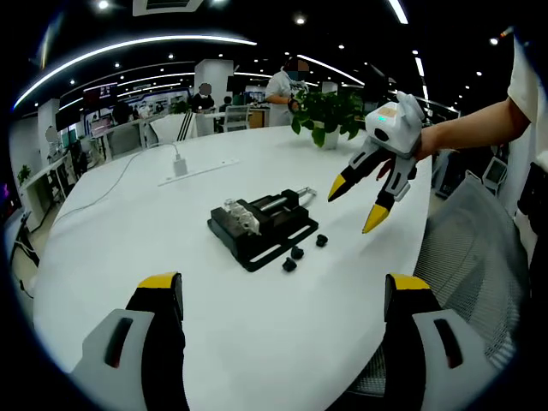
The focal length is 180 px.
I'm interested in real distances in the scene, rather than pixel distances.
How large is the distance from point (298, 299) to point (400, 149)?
0.23 meters

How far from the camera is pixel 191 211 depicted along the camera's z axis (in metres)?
0.34

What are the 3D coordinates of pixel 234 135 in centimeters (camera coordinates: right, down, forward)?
(-29.1, -40.5, 106.0)

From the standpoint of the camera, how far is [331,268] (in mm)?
240

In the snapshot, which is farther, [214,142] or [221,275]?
[214,142]

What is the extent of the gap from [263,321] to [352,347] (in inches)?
4.10

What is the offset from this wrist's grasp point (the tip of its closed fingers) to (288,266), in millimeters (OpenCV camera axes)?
(7, 29, 113)

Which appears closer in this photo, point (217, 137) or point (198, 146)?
point (198, 146)

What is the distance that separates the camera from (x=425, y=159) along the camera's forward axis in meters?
1.01

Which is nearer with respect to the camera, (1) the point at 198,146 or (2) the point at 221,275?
(2) the point at 221,275

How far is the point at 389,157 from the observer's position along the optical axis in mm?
245

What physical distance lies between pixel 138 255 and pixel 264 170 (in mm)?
417

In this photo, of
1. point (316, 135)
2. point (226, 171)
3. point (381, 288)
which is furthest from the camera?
point (316, 135)

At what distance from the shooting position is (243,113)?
3230 mm

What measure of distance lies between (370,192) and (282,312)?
399 mm

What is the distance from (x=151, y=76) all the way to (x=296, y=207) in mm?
7104

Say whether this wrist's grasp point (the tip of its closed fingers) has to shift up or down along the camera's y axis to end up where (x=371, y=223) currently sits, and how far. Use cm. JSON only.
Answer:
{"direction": "up", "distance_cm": 2.6}

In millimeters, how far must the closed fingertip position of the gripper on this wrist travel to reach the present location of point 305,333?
96

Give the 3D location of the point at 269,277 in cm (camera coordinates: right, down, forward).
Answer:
(-1.5, 10.1, 22.3)

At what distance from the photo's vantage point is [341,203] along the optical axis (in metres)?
0.40

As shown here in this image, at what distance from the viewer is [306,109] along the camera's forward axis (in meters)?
0.76

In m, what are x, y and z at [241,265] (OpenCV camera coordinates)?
(-0.055, 0.089, 0.236)

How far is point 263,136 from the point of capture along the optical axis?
1.04 meters

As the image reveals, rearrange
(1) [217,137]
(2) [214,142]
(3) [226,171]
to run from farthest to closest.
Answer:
1. (1) [217,137]
2. (2) [214,142]
3. (3) [226,171]

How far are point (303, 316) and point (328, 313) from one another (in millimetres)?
30

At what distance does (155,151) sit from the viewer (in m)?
0.78

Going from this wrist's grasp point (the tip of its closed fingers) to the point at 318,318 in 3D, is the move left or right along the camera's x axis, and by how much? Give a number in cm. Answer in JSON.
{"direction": "right", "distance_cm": 3.9}
